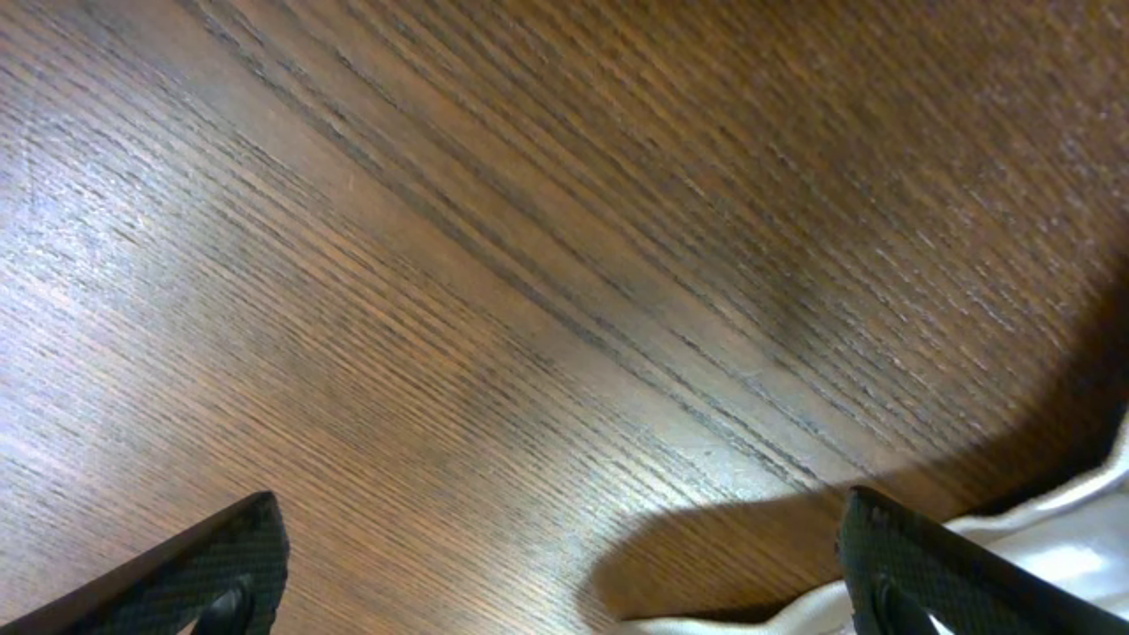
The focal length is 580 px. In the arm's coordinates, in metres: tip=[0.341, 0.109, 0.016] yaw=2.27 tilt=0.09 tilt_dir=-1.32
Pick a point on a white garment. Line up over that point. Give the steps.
White garment: at (1061, 535)
Where the gripper would land: (571, 428)
Gap right in the image ≈ 0.104 m
Gap up in the image ≈ -0.021 m
Image right, in the arm's axes = (cos(yaw), sin(yaw)) = (cos(2.27), sin(2.27)) = (-0.644, 0.765)
Image up, in the arm's axes = (-sin(yaw), cos(yaw)) = (-0.765, -0.644)
Move = gap right · image right + gap up · image up = 0.104 · (-0.644, 0.765) + (-0.021) · (-0.765, -0.644) = (-0.051, 0.093) m
New position = tip + move = (0.341, 0.109) + (-0.051, 0.093) = (0.290, 0.202) m
Distance to move = √((-0.051)² + 0.093²) = 0.106 m
Lined up before moving (within 0.02 m)? 0.106 ≥ 0.02, so no
